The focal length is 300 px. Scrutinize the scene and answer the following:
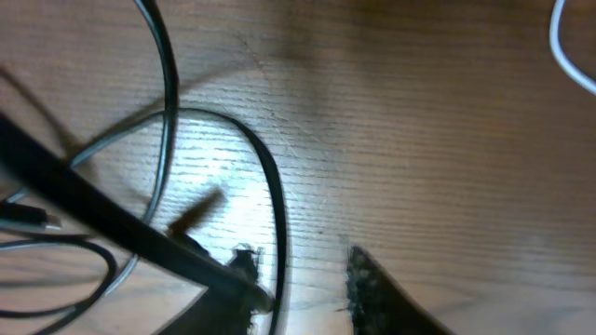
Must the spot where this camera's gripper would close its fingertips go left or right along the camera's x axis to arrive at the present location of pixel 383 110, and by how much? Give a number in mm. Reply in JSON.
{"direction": "right", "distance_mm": 44}

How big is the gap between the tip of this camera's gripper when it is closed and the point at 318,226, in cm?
8.6

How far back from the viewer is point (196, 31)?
13.3 cm

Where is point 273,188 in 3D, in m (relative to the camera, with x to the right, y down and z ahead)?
(-0.012, 0.012, 0.168)

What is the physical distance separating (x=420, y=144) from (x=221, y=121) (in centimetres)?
10.4

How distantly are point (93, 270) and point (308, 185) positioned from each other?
0.148m

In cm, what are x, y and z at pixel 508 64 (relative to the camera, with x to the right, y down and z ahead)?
(10.2, -4.8, 14.2)

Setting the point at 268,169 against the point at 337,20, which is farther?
the point at 268,169

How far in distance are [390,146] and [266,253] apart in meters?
0.098

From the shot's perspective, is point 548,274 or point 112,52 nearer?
point 112,52

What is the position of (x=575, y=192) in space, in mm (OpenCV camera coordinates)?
(163, 15, 174)

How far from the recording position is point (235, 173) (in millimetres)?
163

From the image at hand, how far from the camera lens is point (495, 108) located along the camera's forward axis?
0.151 meters

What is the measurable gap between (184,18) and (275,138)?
6.7 cm

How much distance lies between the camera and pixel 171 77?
141 millimetres

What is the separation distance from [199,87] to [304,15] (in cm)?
5.8

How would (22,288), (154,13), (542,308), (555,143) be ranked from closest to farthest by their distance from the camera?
(154,13) < (555,143) < (22,288) < (542,308)

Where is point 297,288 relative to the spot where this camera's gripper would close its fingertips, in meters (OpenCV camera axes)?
(0.002, 0.046, 0.106)

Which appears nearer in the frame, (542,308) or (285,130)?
(285,130)

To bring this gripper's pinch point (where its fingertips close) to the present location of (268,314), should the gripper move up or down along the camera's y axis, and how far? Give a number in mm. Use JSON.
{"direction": "down", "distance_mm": 70}

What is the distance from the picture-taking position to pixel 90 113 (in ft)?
0.483

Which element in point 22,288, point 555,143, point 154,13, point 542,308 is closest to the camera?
point 154,13

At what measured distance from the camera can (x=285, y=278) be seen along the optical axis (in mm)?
197

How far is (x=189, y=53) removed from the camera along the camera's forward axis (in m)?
0.137

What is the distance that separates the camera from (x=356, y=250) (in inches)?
7.41

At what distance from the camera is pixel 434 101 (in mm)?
149

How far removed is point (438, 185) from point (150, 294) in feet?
0.638
